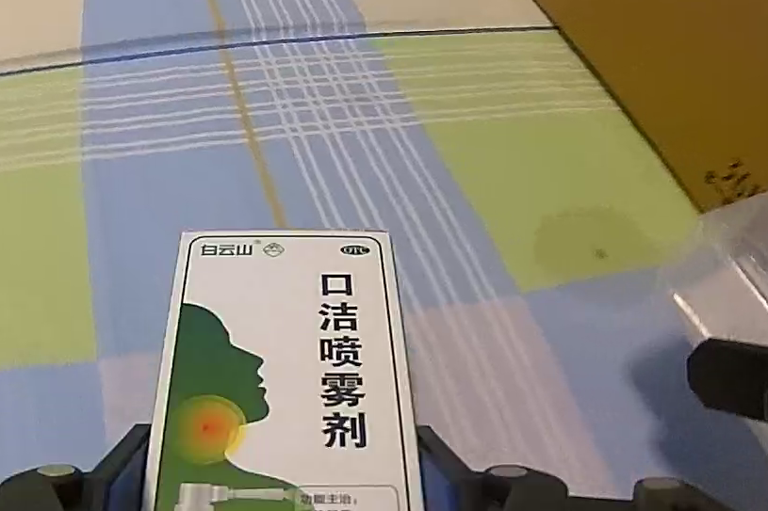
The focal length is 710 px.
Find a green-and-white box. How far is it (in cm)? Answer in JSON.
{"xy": [285, 496], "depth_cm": 12.6}
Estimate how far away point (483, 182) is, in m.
0.28
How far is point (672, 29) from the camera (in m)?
0.27
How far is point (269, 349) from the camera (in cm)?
15.1
